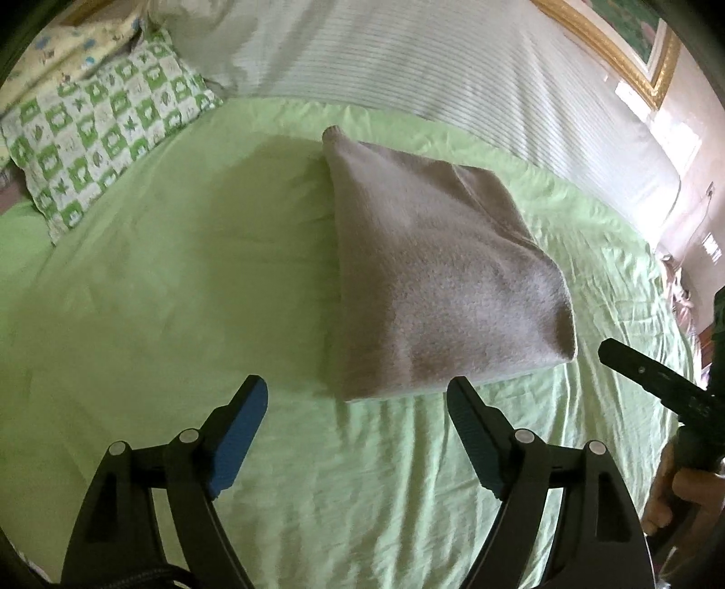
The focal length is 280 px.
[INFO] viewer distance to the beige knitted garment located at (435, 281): 21.0 cm.
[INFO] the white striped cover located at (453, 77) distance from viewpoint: 34.1 cm.
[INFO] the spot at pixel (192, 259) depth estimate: 24.6 cm.
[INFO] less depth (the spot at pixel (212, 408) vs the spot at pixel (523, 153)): The spot at pixel (212, 408).
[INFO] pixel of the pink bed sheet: No pink bed sheet in this image.
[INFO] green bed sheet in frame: Yes.
